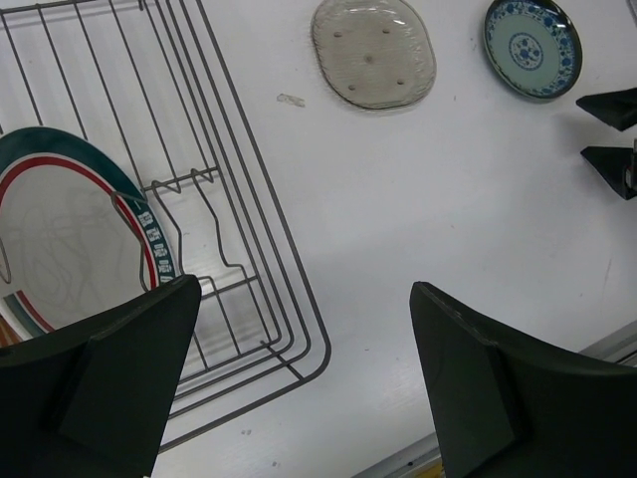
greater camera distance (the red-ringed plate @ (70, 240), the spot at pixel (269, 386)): The spot at pixel (269, 386).
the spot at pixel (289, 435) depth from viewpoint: 37.3 cm.
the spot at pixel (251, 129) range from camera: 40.6 cm.
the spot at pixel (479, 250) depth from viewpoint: 45.3 cm.
